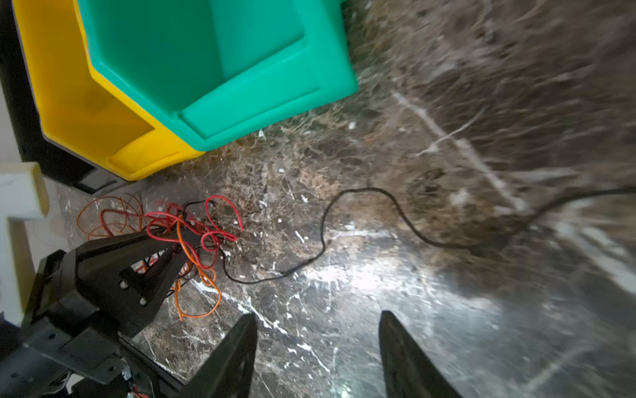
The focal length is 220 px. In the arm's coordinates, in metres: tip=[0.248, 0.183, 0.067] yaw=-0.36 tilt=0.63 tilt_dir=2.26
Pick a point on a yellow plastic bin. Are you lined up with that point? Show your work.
Yellow plastic bin: pixel (104, 129)
Where the gripper would land if lowered straight down: (363, 266)
Gap right in the image ≈ -0.228 m
Gap up in the image ≈ 0.088 m
Image right, in the arm's axes = (cos(yaw), sin(yaw)) = (cos(-0.36), sin(-0.36)) = (0.936, -0.352)
Image up, in the arm's axes = (-sin(yaw), cos(yaw)) = (0.352, 0.936)
Move = gap right × image right + gap up × image up = -0.228 × (0.936, -0.352) + 0.088 × (0.352, 0.936) = (-0.182, 0.163) m
New position = tip + move = (0.248, 0.183) + (-0.182, 0.163) = (0.066, 0.346) m
Length of the move = √((-0.182)² + 0.163²) = 0.244 m
Lined up (within 0.02 m)? 0.244 ≥ 0.02, so no
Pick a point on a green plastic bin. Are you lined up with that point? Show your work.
Green plastic bin: pixel (224, 67)
Where the gripper would land if lowered straight down: (363, 266)
Gap right in the image ≈ -0.114 m
Gap up in the image ≈ 0.129 m
Image right, in the arm's axes = (cos(yaw), sin(yaw)) = (cos(-0.36), sin(-0.36)) = (0.936, -0.352)
Image up, in the arm's axes = (-sin(yaw), cos(yaw)) = (0.352, 0.936)
Move = gap right × image right + gap up × image up = -0.114 × (0.936, -0.352) + 0.129 × (0.352, 0.936) = (-0.061, 0.161) m
New position = tip + move = (0.248, 0.183) + (-0.061, 0.161) = (0.187, 0.344) m
Length of the move = √((-0.061)² + 0.161²) = 0.172 m
Lined up (within 0.02 m)? 0.172 ≥ 0.02, so no
